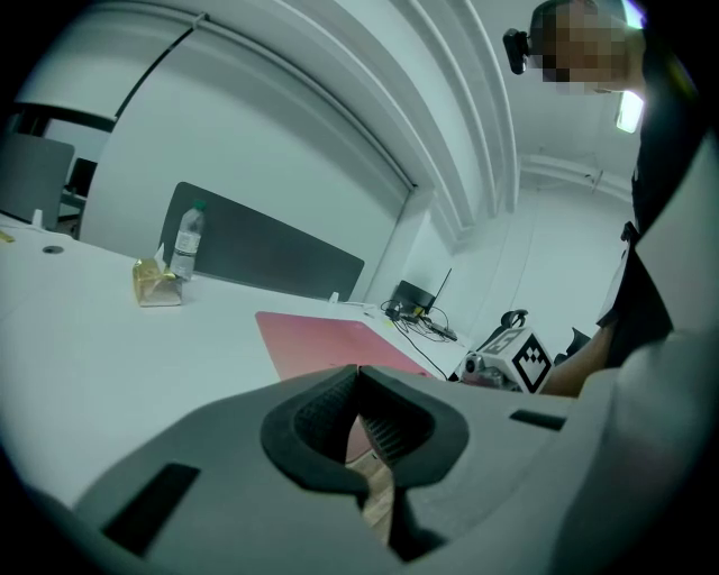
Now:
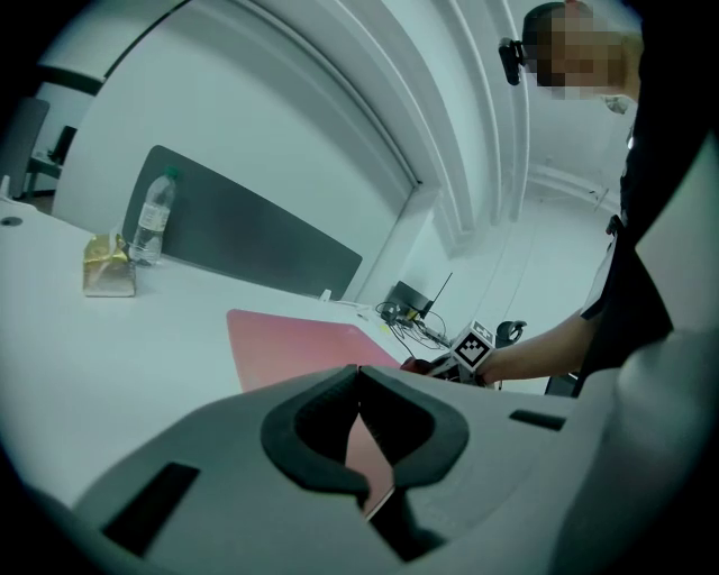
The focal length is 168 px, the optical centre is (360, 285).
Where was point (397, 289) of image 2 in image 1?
[400, 287]
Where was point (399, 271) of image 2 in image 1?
[401, 271]
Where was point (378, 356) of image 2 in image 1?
[385, 349]
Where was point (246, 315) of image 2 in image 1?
[271, 315]
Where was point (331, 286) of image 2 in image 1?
[339, 289]
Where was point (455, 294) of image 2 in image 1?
[460, 289]
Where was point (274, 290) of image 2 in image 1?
[290, 295]
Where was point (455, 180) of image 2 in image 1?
[449, 179]
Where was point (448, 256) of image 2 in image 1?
[450, 252]
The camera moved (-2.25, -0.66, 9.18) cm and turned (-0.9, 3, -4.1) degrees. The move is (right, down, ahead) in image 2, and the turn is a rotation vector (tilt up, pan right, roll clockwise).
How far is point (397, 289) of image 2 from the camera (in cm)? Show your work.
Match in image 1: (400, 287)
Lens distortion: small
With the camera's turn undone = (400, 287) rotated by (0.9, -3, 4.1) degrees = (391, 287)
Shift in x = 391 - 397 = -6 px, too small to triangulate
Depth by eye ≈ 114.7 cm
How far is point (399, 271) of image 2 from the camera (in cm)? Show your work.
Match in image 1: (401, 271)
Lens distortion: small
With the camera's turn undone = (401, 271) rotated by (0.9, -3, 4.1) degrees = (393, 271)
Shift in x = 393 - 399 = -6 px, too small to triangulate
Depth by eye ≈ 117.6 cm
